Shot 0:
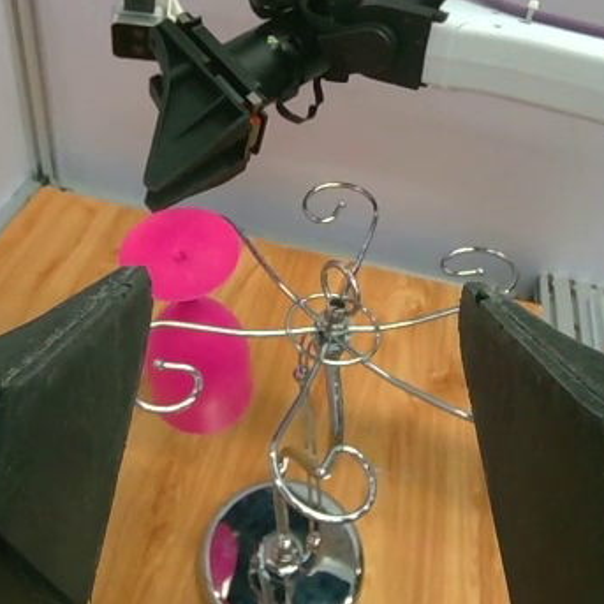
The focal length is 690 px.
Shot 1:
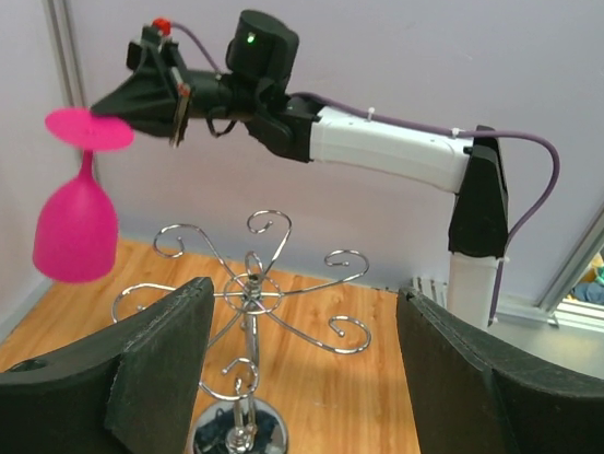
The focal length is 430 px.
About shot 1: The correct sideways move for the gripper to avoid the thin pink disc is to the right.
